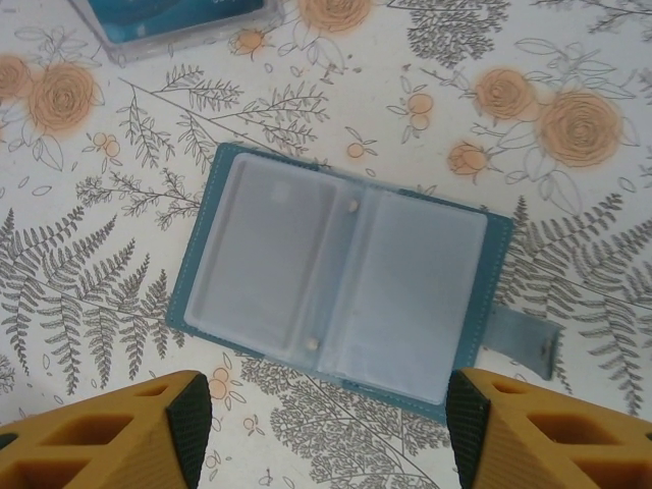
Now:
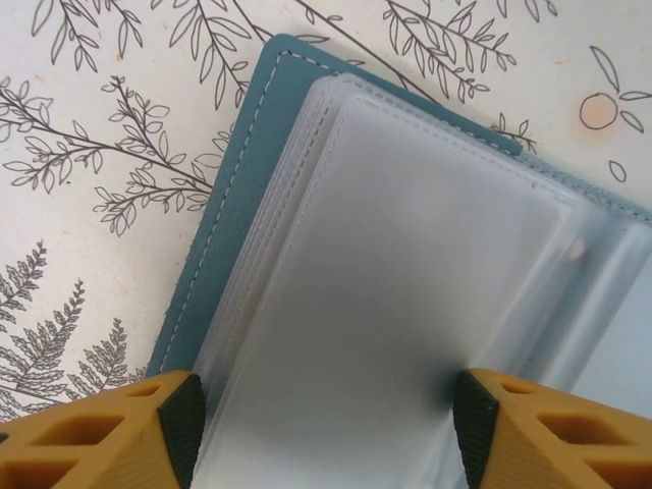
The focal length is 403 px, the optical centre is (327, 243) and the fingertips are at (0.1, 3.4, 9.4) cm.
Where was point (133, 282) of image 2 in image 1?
[169, 251]
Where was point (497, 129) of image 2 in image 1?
[314, 163]
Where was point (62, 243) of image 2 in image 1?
[141, 237]
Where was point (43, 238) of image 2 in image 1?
[134, 236]
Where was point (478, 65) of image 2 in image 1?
[302, 141]
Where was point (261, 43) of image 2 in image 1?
[218, 147]
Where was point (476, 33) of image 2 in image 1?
[299, 130]
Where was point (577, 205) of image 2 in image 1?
[343, 183]
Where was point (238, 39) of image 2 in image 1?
[210, 147]
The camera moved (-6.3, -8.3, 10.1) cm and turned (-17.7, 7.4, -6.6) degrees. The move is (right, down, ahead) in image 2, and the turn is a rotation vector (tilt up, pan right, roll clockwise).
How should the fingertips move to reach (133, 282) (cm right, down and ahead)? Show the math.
Match in image 1: (169, 251)
Lens distortion: small
Corrected for the turn = (169, 251) rotated by (17.7, -7.4, 6.6) degrees = (103, 95)
Disparity in y = 95 − 282 = -187 px
Pixels from centre = 95 − 243 = -148 px
Depth = (focal length × move down − pixels from centre × move ahead) ÷ disparity = (403 × (-8.3) − (-148) × 10.1) ÷ (-187) = (-3344.9 − (-1494.8)) ÷ (-187) = -1850.1 ÷ (-187) = 9.9 cm
Right of the camera = (x − centre x) × depth ÷ focal length = (133 − 327) × 9.9 ÷ 403 = -4.8 cm
Down from the camera = (y − centre y) × depth ÷ focal length = (282 − 243) × 9.9 ÷ 403 = 1.0 cm
From the fingertips = (right, down, depth) − fingertips = (-4.8, 1.0, 9.9) − (0.1, 3.4, 9.4) = (-4.9, -2.4, 0.5) cm
If I closed now, would that point be between the fingertips? no
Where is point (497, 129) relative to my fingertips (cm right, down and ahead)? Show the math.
Match in image 1: (314, 163)
Lens distortion: small
Corrected for the turn = (314, 163) rotated by (17.7, -7.4, 6.6) degrees = (275, 14)
Disparity in x = 275 − 497 = -222 px
Pixels from centre = 275 − 327 = -52 px
Depth = (focal length × move right − pixels from centre × move ahead) ÷ disparity = (403 × (-6.3) − (-52) × 10.1) ÷ (-222) = (-2538.9 − (-525.2)) ÷ (-222) = -2013.7 ÷ (-222) = 9.1 cm
Right of the camera = (x − centre x) × depth ÷ focal length = (497 − 327) × 9.1 ÷ 403 = 3.8 cm
Down from the camera = (y − centre y) × depth ÷ focal length = (129 − 243) × 9.1 ÷ 403 = -2.6 cm
From the fingertips = (right, down, depth) − fingertips = (3.8, -2.6, 9.1) − (0.1, 3.4, 9.4) = (3.7, -6.0, -0.3) cm
If I closed now, would that point be between the fingertips? no
